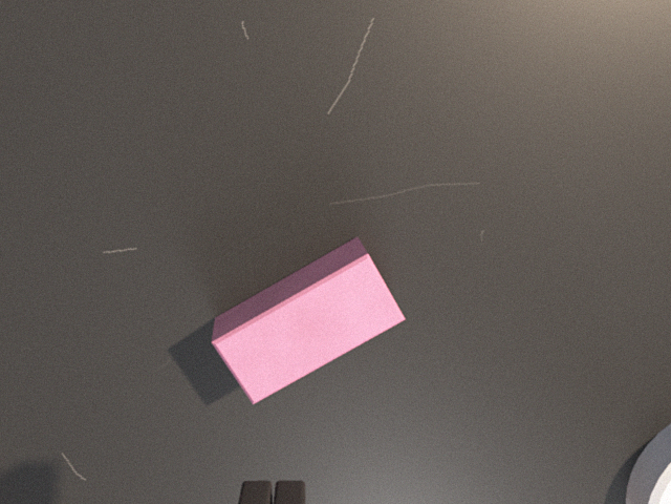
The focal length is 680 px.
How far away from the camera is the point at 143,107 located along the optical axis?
0.263 meters

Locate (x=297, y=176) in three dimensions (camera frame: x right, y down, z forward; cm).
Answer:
(-1.6, -3.0, 27.7)

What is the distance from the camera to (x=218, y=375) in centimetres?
29.6

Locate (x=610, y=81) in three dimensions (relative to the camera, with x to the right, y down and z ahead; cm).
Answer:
(11.1, -6.9, 28.1)

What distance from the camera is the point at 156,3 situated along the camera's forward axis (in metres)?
0.253

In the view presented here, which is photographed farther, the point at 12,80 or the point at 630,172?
the point at 630,172

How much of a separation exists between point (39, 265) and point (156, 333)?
0.055m

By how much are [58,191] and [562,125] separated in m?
0.205

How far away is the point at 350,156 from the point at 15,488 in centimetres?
20.8

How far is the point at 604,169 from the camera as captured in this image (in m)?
0.291

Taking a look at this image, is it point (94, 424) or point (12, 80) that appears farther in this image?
point (94, 424)

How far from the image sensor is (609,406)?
322 millimetres

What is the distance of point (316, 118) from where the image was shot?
0.271 meters

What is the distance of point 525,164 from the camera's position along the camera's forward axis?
0.286 metres

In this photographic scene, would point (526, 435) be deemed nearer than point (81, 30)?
No

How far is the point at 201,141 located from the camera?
0.269 m

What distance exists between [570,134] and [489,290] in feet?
0.239
